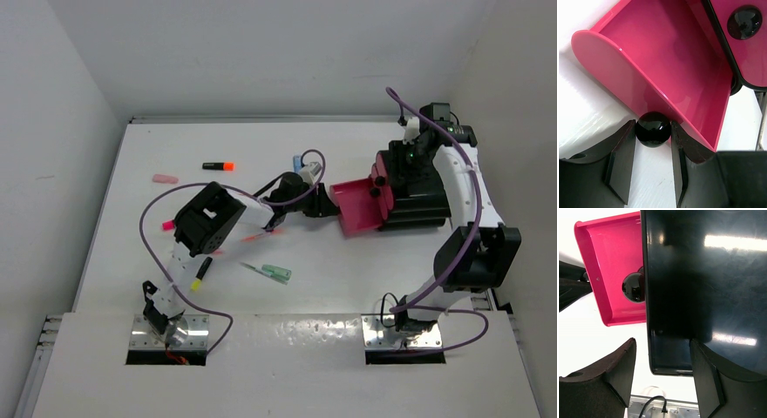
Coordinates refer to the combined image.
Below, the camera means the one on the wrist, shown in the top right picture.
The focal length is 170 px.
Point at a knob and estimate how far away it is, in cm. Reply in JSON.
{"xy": [745, 22], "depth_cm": 15.7}
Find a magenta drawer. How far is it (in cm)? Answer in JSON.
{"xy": [662, 65], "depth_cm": 19.2}
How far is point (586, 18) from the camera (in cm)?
14.3
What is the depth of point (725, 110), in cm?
20.4
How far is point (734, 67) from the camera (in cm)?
20.4
